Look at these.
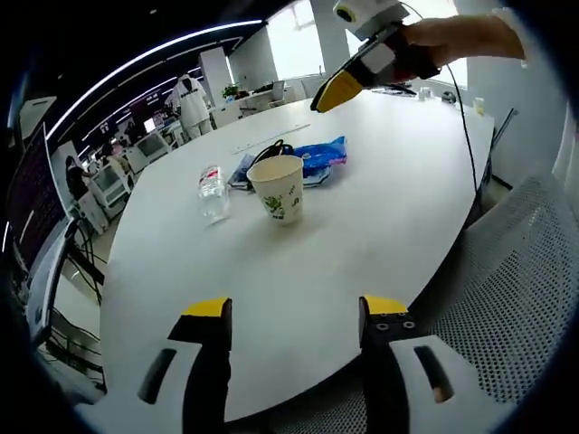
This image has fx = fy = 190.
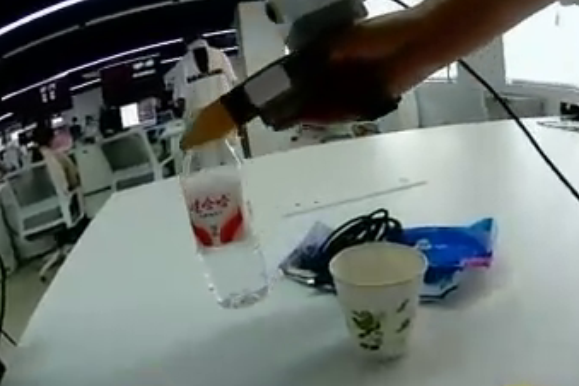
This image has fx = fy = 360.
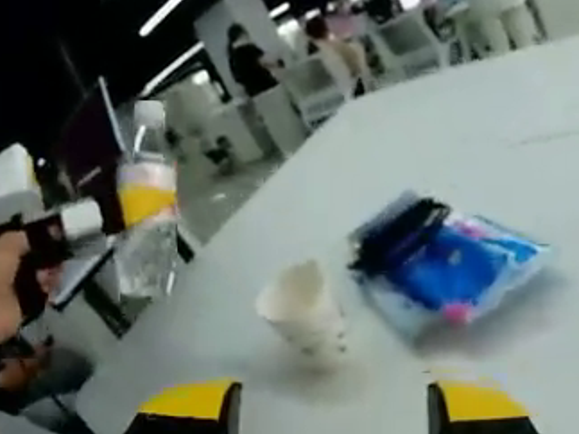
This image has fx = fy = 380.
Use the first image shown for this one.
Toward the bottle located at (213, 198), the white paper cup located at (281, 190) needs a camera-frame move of 11.8 centimetres left, 0.2 centimetres down and 6.8 centimetres forward.
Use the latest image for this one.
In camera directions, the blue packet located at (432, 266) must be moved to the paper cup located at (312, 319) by 11.0 centimetres left, 3.3 centimetres down and 5.3 centimetres back.
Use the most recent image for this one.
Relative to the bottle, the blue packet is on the right in the image.
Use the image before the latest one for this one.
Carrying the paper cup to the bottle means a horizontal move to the left in the frame.
